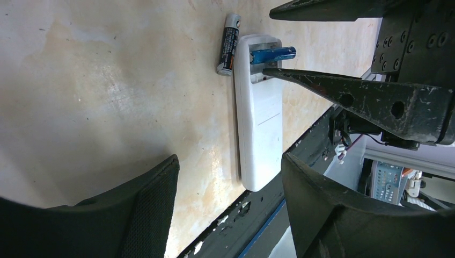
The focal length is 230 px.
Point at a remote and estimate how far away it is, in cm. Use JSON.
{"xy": [263, 123], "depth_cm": 19.7}
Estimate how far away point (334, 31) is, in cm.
34.3
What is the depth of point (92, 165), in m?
0.113
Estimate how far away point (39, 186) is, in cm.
9.7
